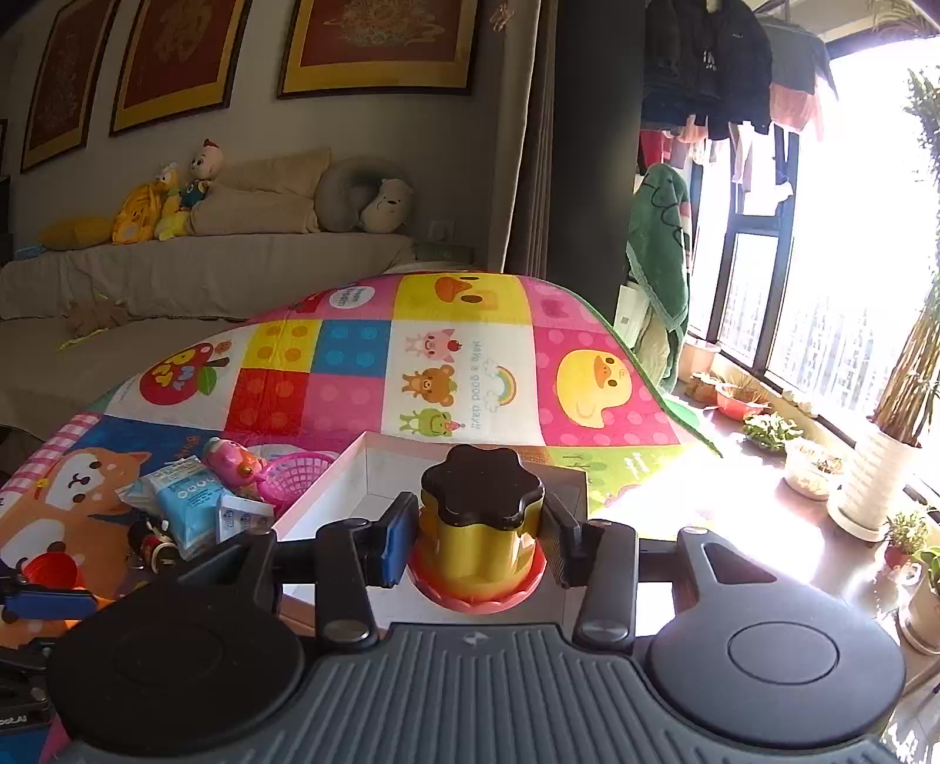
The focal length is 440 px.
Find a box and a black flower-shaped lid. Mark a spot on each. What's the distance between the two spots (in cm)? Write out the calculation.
Box: pixel (376, 468), depth ≈ 37.8 cm
Black flower-shaped lid: pixel (484, 486), depth ≈ 11.8 cm
Offset in the image plane ≈ 9.8 cm
Depth offset = 37.8 - 11.8 = 26.0 cm
Total distance = √(offset in the image plane² + depth offset²) = √(9.8² + 26.0²) = 27.8 cm
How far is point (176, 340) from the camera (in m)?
0.987
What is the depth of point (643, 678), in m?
0.047
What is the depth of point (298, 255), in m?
1.176
